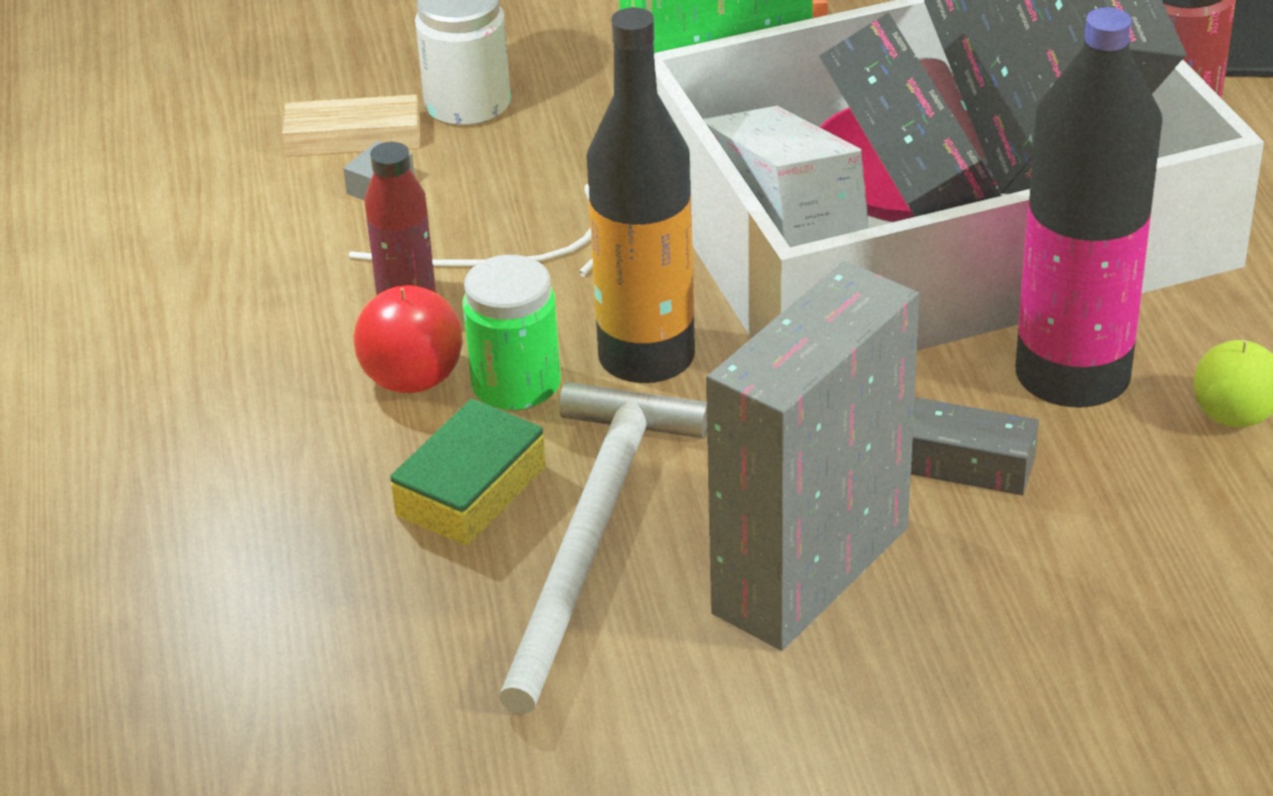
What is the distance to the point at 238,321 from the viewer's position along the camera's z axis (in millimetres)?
1975

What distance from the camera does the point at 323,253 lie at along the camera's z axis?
2.041m

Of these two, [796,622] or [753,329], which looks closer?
[796,622]

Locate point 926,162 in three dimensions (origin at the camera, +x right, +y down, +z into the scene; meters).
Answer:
(0.217, -0.176, 1.853)

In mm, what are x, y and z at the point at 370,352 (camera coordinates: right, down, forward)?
(-200, -34, 1857)

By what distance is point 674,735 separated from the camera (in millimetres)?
1621

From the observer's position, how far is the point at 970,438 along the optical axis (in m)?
1.780

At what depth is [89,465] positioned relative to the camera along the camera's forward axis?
1.848 m

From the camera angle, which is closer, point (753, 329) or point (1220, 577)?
point (1220, 577)

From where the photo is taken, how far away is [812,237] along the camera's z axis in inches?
73.87

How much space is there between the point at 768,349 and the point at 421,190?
0.440 m

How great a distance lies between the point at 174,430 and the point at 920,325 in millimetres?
574

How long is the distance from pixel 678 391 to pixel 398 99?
1.469 feet

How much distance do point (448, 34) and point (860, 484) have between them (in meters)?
0.657

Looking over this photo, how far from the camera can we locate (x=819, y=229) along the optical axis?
6.155ft

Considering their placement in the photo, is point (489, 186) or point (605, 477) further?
point (489, 186)

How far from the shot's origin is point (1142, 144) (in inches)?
67.51

